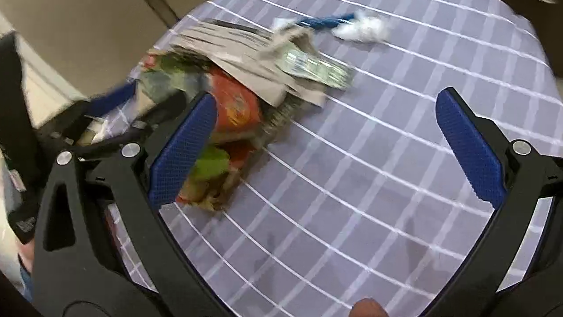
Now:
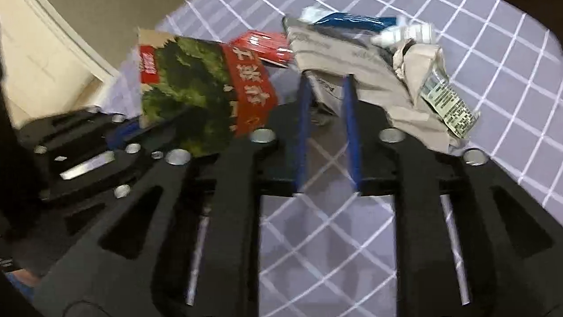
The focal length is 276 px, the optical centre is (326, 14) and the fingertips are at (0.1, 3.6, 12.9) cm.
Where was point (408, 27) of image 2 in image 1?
[365, 14]
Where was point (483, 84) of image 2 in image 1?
[441, 51]
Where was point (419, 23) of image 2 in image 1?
[376, 11]
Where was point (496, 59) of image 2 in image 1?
[453, 30]
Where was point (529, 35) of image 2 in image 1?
[480, 4]
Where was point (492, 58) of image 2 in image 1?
[448, 29]
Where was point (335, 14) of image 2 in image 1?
[304, 20]
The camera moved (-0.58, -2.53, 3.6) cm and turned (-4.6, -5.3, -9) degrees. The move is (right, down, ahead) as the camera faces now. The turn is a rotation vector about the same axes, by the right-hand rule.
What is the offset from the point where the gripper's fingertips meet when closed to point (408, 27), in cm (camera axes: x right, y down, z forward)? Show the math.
Match in image 1: (365, 14)
Lens distortion: small
Corrected for the turn = (365, 14) rotated by (4.6, 5.3, 9) degrees = (393, 0)
Parallax in y = 0 - 27 = -27 px
Pixels from centre = 0 - 14 = -14 px
Depth = (focal length × move down - pixels from centre × move ahead) / parallax = (276 × (-2.53) - (-14) × 3.6) / (-27) = (-698.28 - (-50.4)) / (-27) = -647.88 / (-27) = 24.0 cm
Right of the camera ≈ 7.3 cm
Down from the camera ≈ 1.2 cm
From the fingertips = (right, down, depth) - fingertips = (7.3, 1.2, 24.0) - (0.1, 3.6, 12.9) = (7.2, -2.4, 11.1) cm
Between the fingers? no
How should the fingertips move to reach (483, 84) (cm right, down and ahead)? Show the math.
Match in image 1: (441, 51)
Lens distortion: too large to triangulate
Depth by eye ≈ 20.5 cm
Right of the camera ≈ 13.6 cm
Down from the camera ≈ 6.0 cm
From the fingertips = (right, down, depth) - fingertips = (13.6, 6.0, 20.5) - (0.1, 3.6, 12.9) = (13.5, 2.4, 7.6) cm
Between the fingers? no
